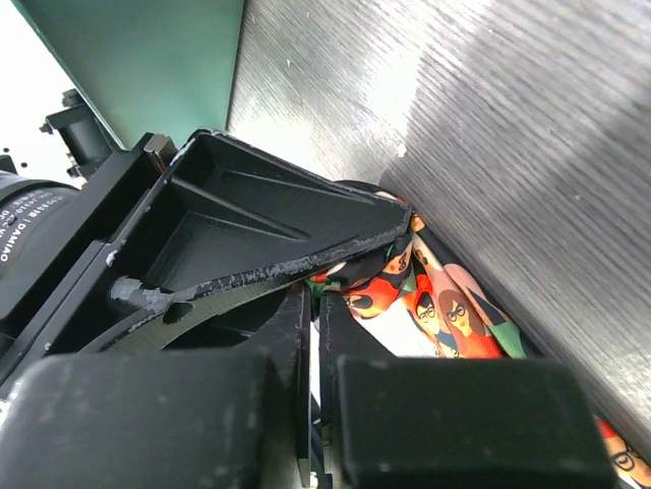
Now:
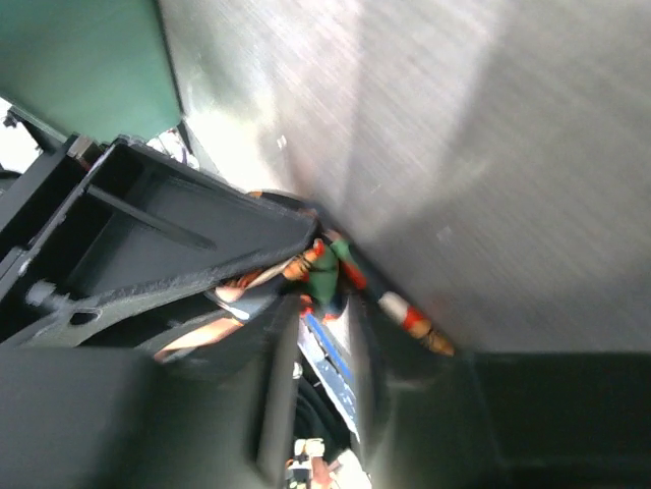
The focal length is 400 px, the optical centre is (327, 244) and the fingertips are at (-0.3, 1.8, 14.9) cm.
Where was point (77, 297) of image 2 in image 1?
[168, 291]
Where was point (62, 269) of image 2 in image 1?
[141, 267]
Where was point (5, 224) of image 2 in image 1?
[86, 218]
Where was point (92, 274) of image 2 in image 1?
[171, 272]
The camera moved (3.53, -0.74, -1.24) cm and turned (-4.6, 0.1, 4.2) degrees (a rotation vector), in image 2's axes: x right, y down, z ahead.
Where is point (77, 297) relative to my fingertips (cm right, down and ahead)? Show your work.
Match in image 1: (168, 291)
Lens distortion: small
With the camera's turn undone = (168, 291) rotated by (4.6, -0.1, -4.2) degrees = (171, 270)
Disparity in x = 171 - 77 = 94 px
Pixels from centre = 171 - 327 = -156 px
Depth = (focal length * move right - pixels from centre * move ahead) / disparity = (400 * 3.53 - (-156) * (-1.24)) / 94 = (1412 - 193.44) / 94 = 1218.56 / 94 = 13.0 cm
Right of the camera = (x - centre x) * depth / focal length = (77 - 327) * 13.0 / 400 = -8.1 cm
Down from the camera = (y - centre y) * depth / focal length = (297 - 244) * 13.0 / 400 = 1.7 cm
Offset = (right, down, depth) - fingertips = (-8.1, 1.7, 13.0) - (-0.3, 1.8, 14.9) = (-7.8, -0.1, -1.9) cm
Would the fingertips close on that exact spot? no
